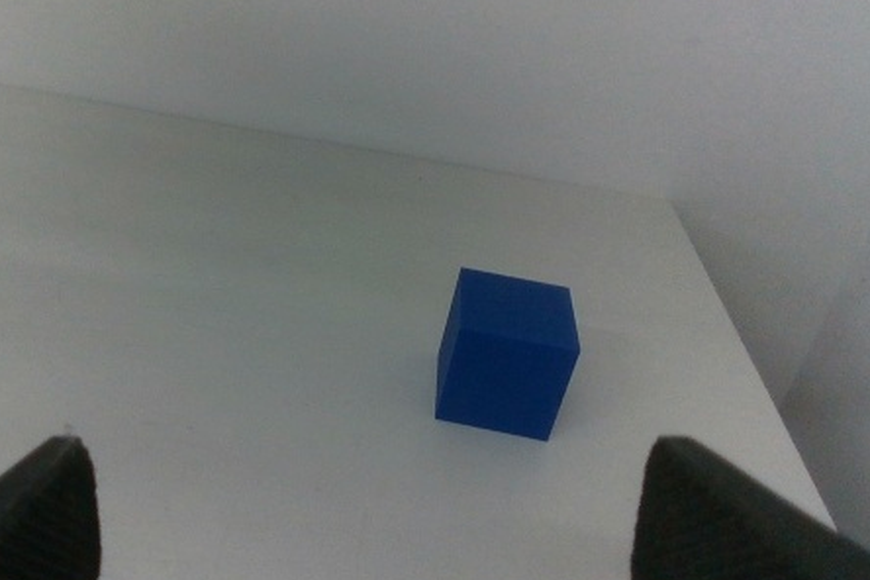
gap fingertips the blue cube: 24.9 cm
